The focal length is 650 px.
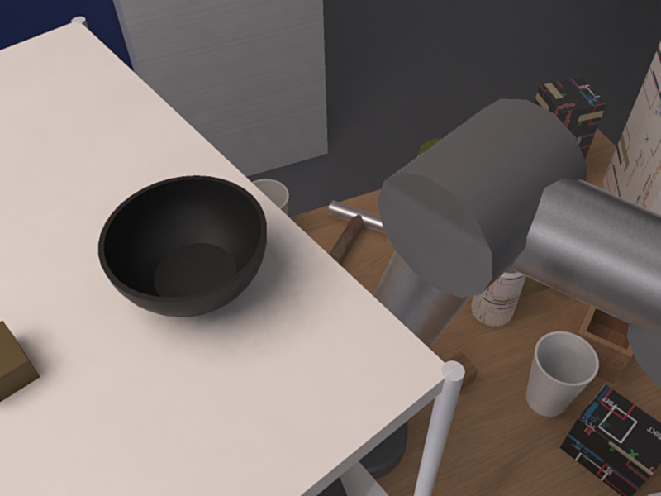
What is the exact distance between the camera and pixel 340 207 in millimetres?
1085

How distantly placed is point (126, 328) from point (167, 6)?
170.7 centimetres

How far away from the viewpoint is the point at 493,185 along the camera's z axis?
0.36 metres

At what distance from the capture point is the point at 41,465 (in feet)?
1.00

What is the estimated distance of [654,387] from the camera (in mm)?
891

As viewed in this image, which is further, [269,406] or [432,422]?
[432,422]

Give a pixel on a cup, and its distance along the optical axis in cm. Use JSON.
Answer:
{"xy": [563, 366], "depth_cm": 86.3}

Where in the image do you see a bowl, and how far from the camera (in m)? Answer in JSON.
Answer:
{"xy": [184, 245], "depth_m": 0.384}

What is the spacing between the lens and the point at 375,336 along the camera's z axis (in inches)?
13.63

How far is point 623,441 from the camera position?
75.1 centimetres

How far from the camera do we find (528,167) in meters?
0.37

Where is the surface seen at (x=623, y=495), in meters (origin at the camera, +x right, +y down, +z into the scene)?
(0.358, 0.302, 0.794)

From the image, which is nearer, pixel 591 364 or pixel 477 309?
pixel 591 364

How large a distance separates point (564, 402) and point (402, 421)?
570 mm

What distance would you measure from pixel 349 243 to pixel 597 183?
0.47 m

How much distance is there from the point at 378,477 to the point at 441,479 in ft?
0.26

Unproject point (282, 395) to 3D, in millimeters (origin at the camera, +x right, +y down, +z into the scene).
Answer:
(-24, 74, 325)

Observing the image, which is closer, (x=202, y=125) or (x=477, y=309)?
(x=477, y=309)

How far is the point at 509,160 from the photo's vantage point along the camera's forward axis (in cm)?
37.1

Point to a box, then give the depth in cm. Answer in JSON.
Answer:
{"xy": [615, 441], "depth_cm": 75.1}
